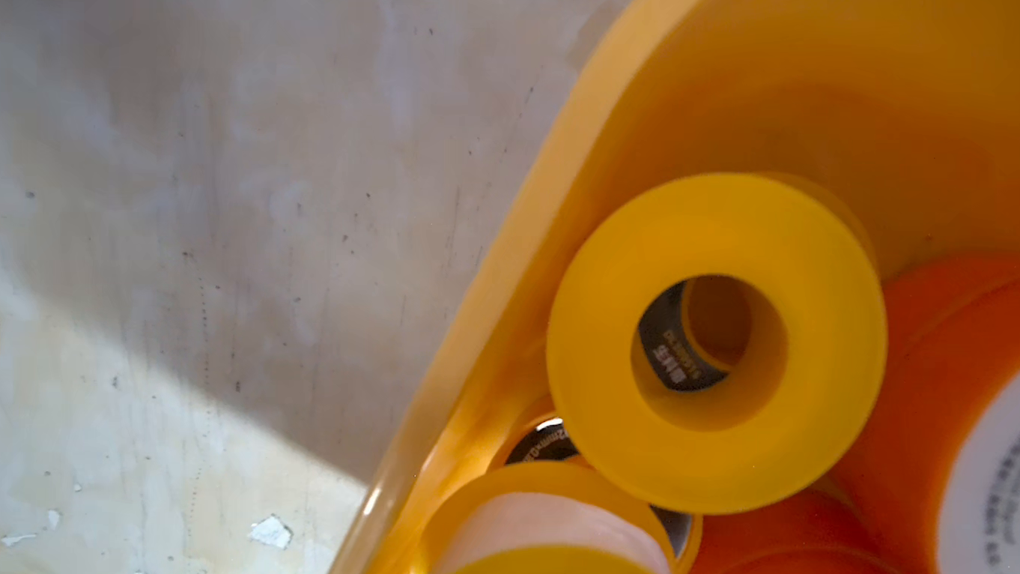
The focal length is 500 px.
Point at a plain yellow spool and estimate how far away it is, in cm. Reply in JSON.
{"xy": [716, 450], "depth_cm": 9.6}
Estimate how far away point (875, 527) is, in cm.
10.9
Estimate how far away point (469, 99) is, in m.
0.13
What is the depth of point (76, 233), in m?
0.15
